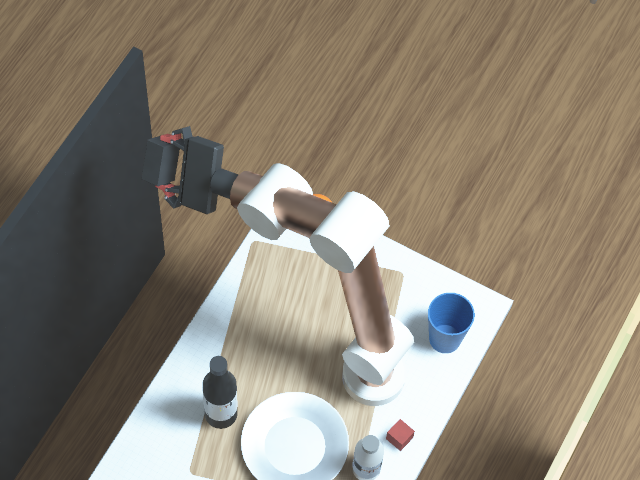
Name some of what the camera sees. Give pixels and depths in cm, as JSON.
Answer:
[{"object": "bottle", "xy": [220, 394], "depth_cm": 285.3}, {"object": "plate", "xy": [294, 439], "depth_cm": 297.8}]

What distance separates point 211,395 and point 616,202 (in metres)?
1.46

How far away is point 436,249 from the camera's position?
12.718ft

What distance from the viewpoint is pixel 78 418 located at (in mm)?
3655

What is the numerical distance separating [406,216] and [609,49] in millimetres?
714

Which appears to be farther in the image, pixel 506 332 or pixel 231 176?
pixel 506 332

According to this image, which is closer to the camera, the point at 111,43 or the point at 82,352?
the point at 82,352

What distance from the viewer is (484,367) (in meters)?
3.74

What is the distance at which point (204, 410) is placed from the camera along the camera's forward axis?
2.97 meters

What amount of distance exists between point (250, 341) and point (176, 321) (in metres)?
0.73

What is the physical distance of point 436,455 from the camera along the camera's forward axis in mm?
3643

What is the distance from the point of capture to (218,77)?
4074 millimetres

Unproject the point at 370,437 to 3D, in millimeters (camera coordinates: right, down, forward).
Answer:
(87, 342, 2852)

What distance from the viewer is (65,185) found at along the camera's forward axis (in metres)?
3.05

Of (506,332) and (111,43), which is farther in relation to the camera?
(111,43)

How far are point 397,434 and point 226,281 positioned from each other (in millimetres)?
448

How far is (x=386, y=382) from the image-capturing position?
3.00 metres

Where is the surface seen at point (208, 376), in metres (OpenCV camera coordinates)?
(-0.193, 0.236, 2.849)
